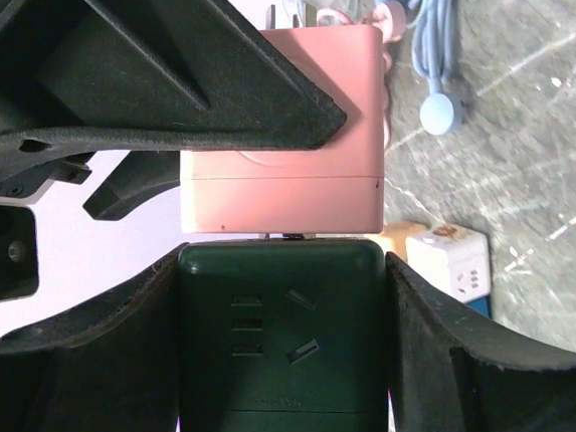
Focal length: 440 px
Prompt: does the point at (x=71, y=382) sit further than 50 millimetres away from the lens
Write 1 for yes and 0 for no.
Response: 1

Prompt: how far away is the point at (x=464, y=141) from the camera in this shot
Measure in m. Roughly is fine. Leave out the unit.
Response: 0.40

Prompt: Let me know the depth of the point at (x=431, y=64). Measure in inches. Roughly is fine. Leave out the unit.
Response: 15

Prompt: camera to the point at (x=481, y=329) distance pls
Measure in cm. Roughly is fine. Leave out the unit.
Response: 8

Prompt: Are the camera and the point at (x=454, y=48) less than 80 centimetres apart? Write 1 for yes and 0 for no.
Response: 1

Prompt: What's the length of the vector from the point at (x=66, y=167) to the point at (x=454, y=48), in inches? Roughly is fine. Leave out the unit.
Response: 13

